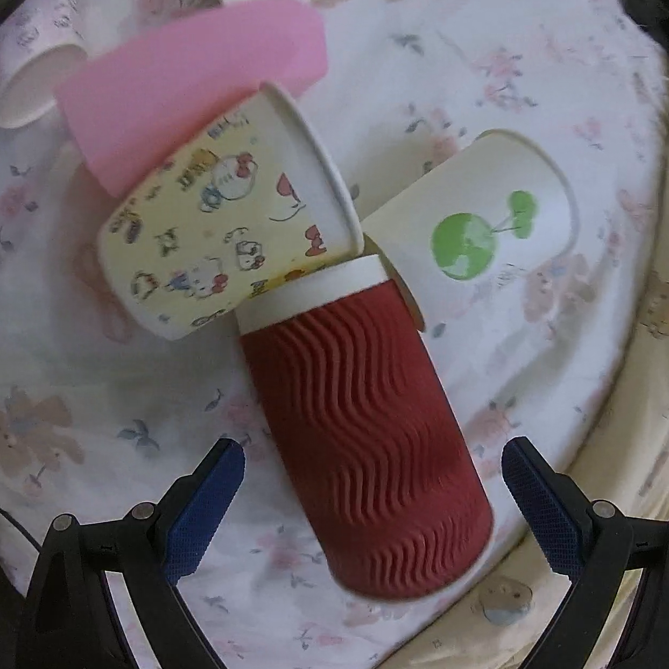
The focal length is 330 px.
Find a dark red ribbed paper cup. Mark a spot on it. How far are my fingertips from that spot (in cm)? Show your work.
Where the fingertips would meet: at (375, 440), depth ≈ 12.9 cm
Dark red ribbed paper cup: at (363, 424), depth ≈ 10.0 cm
Forward = object depth - fingertip depth = 10.0 - 12.9 = -2.9 cm
Right of the fingertips ≈ -0.4 cm
Down from the fingertips ≈ -1.3 cm
Distance = √(forward² + right² + down²) = √((-2.9)² + (-0.4)² + (-1.3)²) = 3.2 cm
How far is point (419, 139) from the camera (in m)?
0.146
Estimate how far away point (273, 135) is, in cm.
6.7
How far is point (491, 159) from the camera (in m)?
0.108
